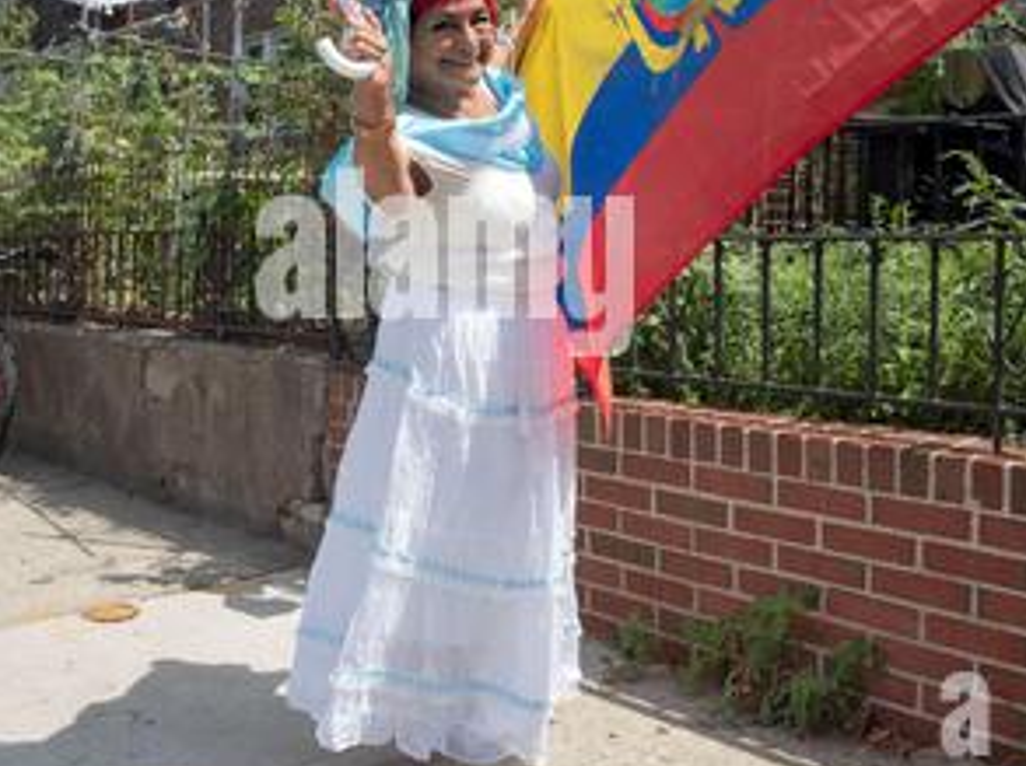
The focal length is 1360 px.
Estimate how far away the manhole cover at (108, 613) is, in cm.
425.8
